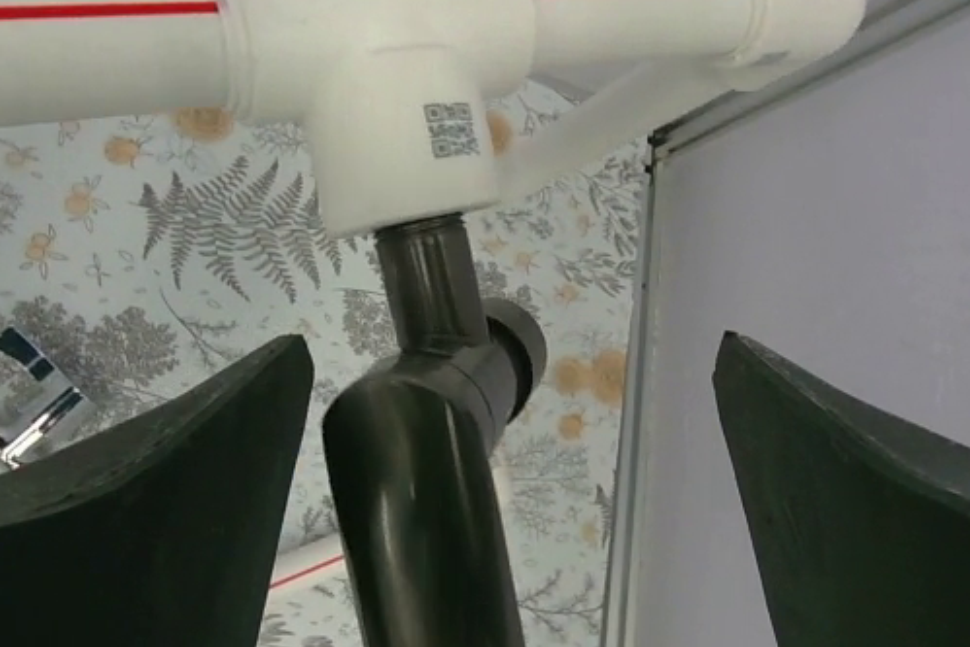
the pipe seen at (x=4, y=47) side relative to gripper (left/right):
left
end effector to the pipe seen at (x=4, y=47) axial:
1.9 cm
